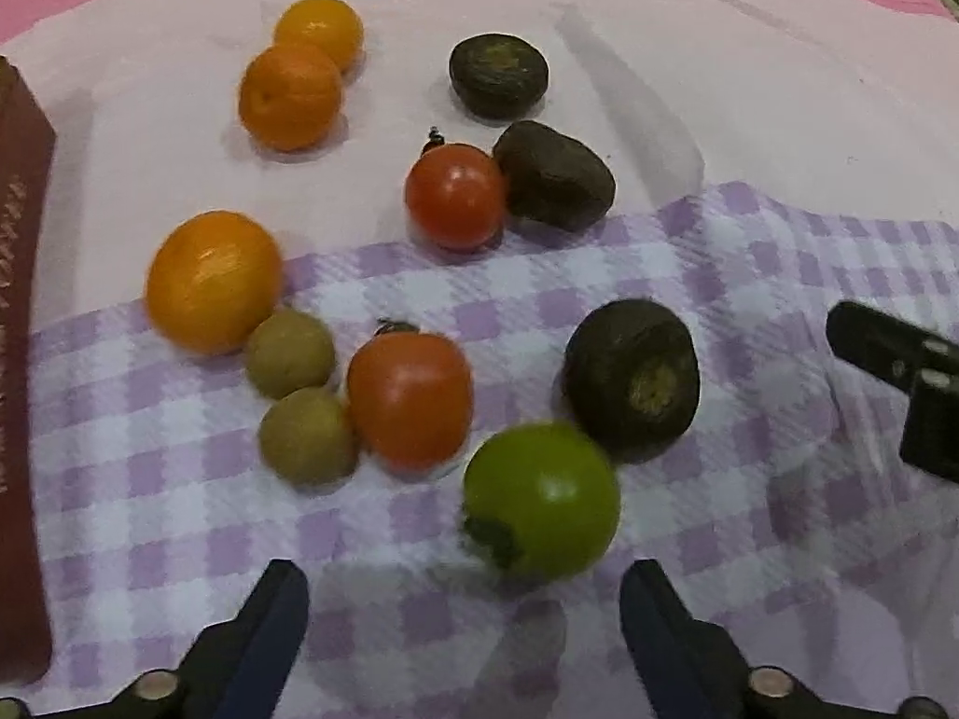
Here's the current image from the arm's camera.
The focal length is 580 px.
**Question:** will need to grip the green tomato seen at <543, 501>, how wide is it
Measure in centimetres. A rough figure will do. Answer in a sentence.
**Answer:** The width across the green tomato seen at <543, 501> works out to 4 centimetres.

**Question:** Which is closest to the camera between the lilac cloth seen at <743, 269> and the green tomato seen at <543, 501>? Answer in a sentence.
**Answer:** From the camera's viewpoint, the closer of the lilac cloth seen at <743, 269> and the green tomato seen at <543, 501> is the green tomato.

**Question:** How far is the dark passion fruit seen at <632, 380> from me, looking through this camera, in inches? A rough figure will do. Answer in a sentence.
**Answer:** The depth of the dark passion fruit seen at <632, 380> is 5 inches.

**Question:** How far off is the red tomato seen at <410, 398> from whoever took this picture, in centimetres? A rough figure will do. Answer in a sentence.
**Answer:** In this image, the depth of the red tomato seen at <410, 398> is roughly 13 centimetres.

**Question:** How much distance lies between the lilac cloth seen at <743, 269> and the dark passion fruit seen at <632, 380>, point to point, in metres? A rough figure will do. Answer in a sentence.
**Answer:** The real-world distance between the lilac cloth seen at <743, 269> and the dark passion fruit seen at <632, 380> is approximately 0.07 metres.

